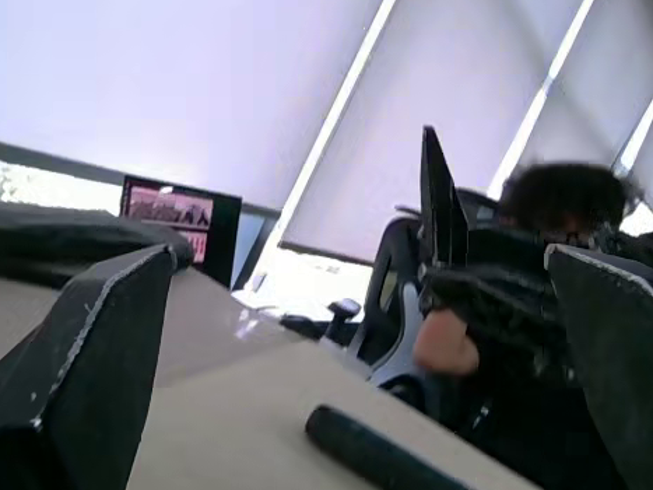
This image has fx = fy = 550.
Check the photo: how much farther is the surface at (x=87, y=186) than the surface at (x=6, y=100)?
~182 mm.
How long would a straight line from the surface at (x=6, y=100) to the surface at (x=136, y=349) be?
~927 mm.
Compare the depth of the surface at (x=77, y=32) and the surface at (x=568, y=315); which is closer to the camera?
The surface at (x=568, y=315).
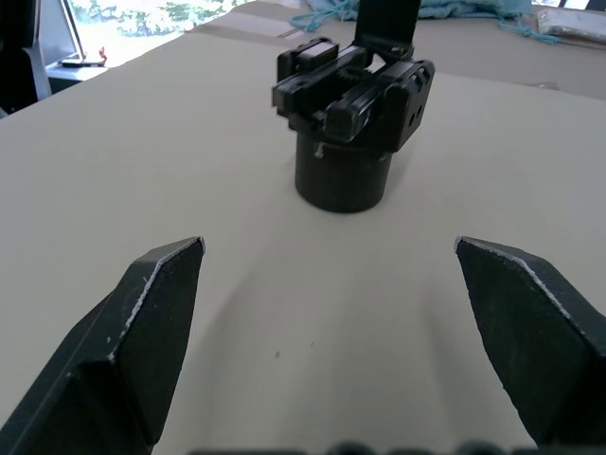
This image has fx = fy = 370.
How long would a straight line from the surface at (x=394, y=91) to the surface at (x=350, y=396) be?
~111 mm.
Compare the depth of the surface at (x=405, y=76) and the surface at (x=471, y=253); which is closer to the camera?
The surface at (x=471, y=253).
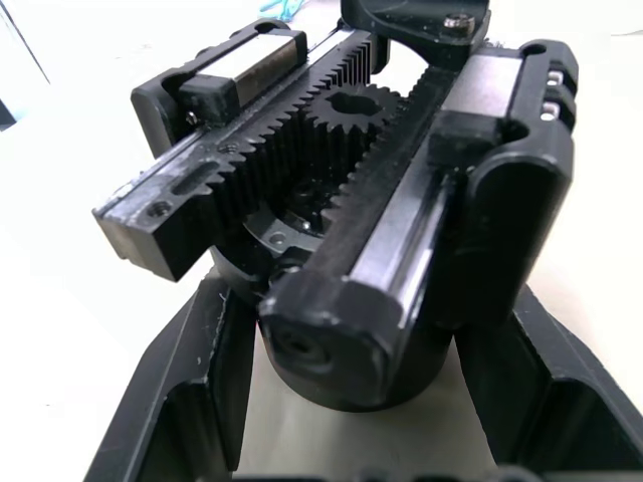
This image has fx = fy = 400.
How long would a straight line from the surface at (x=387, y=16) to the surface at (x=515, y=466) be?
~82 mm.
Compare the depth of the surface at (x=52, y=357) and the surface at (x=485, y=416); which is closer to the camera?
The surface at (x=485, y=416).
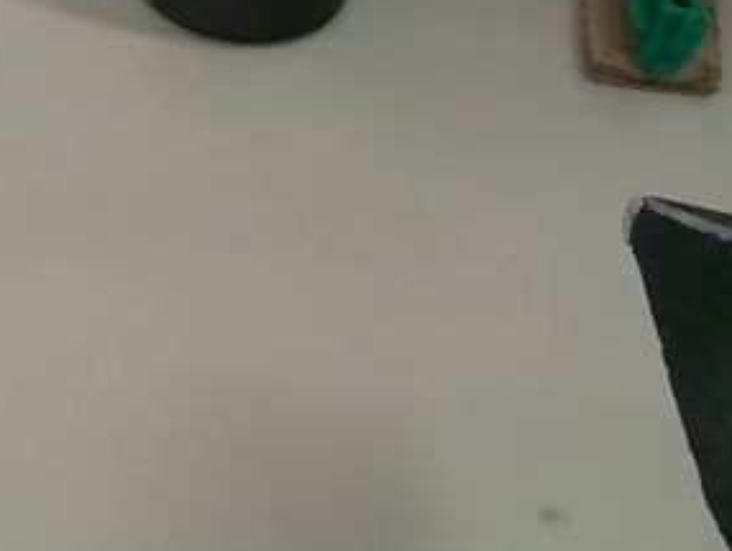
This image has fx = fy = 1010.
How long would a straight line from the surface at (x=111, y=39) to the surface at (x=336, y=470) be?
~101 mm.
Compare the depth of the surface at (x=111, y=39) and the surface at (x=702, y=252); which is closer to the camera?
The surface at (x=702, y=252).
